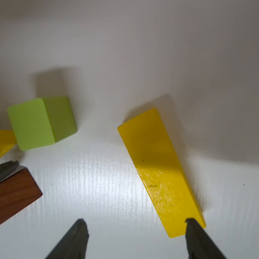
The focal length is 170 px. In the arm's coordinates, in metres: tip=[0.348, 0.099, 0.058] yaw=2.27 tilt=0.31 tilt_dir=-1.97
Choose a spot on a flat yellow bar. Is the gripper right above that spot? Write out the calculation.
Flat yellow bar: pixel (160, 172)
Going straight down, the gripper lands at: (143, 183)
Gap right in the picture ≈ 0.014 m
Gap up in the picture ≈ 0.018 m
Picture right, in the arm's axes = (cos(yaw), sin(yaw)) = (cos(2.27), sin(2.27)) = (-0.644, 0.765)
Picture up, in the arm's axes = (-sin(yaw), cos(yaw)) = (-0.765, -0.644)
Move = gap right * picture right + gap up * picture up = 0.014 * (-0.644, 0.765) + 0.018 * (-0.765, -0.644) = (-0.023, -0.001) m
New position = tip + move = (0.348, 0.099) + (-0.023, -0.001) = (0.325, 0.098) m
Length of the move = sqrt((-0.023)^2 + (-0.001)^2) = 0.023 m
Lined up (within 0.02 m)? 0.023 >= 0.02, so no
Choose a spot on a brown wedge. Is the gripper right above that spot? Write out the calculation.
Brown wedge: pixel (10, 196)
Going straight down, the gripper lands at: (143, 183)
Gap right in the picture ≈ -0.115 m
Gap up in the picture ≈ -0.013 m
Picture right, in the arm's axes = (cos(yaw), sin(yaw)) = (cos(2.27), sin(2.27)) = (-0.644, 0.765)
Picture up, in the arm's axes = (-sin(yaw), cos(yaw)) = (-0.765, -0.644)
Move = gap right * picture right + gap up * picture up = -0.115 * (-0.644, 0.765) + (-0.013) * (-0.765, -0.644) = (0.084, -0.080) m
New position = tip + move = (0.348, 0.099) + (0.084, -0.080) = (0.432, 0.019) m
Length of the move = sqrt(0.084^2 + (-0.080)^2) = 0.116 m
Lined up (within 0.02 m)? 0.116 >= 0.02, so no
